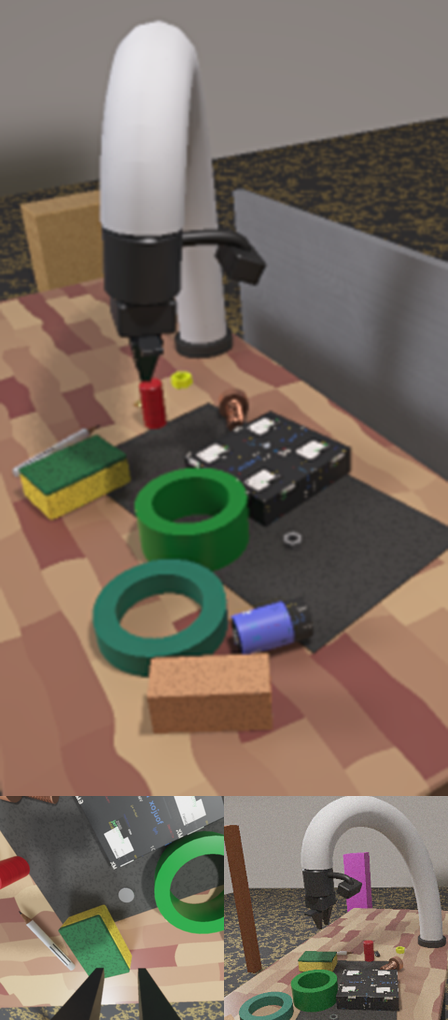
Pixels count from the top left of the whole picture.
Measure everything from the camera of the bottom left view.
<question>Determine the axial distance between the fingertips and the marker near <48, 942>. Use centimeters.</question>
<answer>Close to 17.0 cm.</answer>
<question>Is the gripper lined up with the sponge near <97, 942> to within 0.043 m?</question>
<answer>No</answer>
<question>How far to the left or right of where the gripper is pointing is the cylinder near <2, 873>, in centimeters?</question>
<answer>Roughly 13.9 cm left.</answer>
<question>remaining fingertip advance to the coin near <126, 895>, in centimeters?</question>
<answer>That'd be 15.2 cm.</answer>
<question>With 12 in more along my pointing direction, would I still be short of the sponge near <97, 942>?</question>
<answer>No</answer>
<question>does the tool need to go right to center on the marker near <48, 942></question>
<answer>No</answer>
